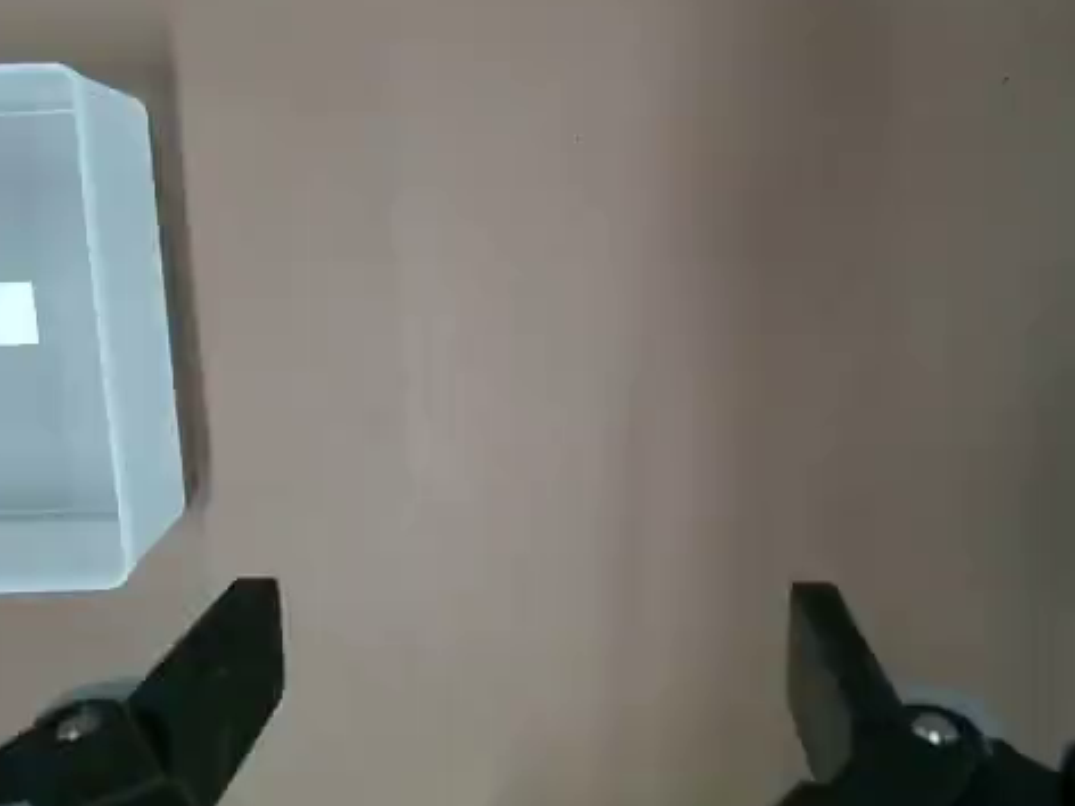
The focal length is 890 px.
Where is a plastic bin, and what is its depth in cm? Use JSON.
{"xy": [3, 333], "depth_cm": 62.9}
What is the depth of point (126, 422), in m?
0.559
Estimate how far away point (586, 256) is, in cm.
62.3
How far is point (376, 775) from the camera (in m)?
0.676
